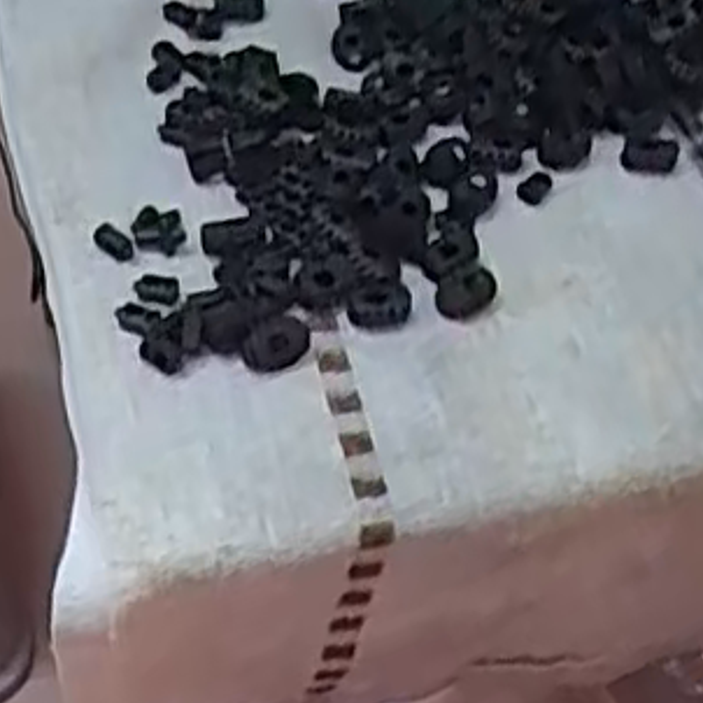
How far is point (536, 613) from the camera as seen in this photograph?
48.8 centimetres

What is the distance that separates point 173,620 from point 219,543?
3.2 cm

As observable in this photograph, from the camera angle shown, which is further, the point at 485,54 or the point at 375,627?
the point at 485,54

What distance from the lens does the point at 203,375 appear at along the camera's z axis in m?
0.445

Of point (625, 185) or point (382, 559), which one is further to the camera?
point (625, 185)

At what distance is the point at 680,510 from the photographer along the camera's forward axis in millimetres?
463

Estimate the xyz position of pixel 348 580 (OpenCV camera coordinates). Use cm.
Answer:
(-0.1, 7.2, 43.4)

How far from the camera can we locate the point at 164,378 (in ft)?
1.460

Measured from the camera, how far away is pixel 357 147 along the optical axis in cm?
51.2

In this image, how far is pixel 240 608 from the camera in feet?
1.398

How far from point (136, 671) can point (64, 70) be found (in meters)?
0.240

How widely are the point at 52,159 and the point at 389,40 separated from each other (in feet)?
0.480

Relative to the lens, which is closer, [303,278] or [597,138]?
[303,278]

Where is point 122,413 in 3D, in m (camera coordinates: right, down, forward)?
(-0.074, 0.020, 0.441)

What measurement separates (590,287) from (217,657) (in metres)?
0.182

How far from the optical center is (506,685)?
78.7 cm

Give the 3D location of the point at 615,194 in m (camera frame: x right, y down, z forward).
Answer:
(0.100, -0.060, 0.528)

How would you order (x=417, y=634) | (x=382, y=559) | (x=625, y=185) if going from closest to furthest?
(x=382, y=559) → (x=417, y=634) → (x=625, y=185)

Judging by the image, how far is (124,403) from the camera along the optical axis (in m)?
0.442

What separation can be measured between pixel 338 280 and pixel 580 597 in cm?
13.9

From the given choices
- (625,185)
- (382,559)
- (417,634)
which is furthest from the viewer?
(625,185)

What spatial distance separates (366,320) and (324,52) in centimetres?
14.2

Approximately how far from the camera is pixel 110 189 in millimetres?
477
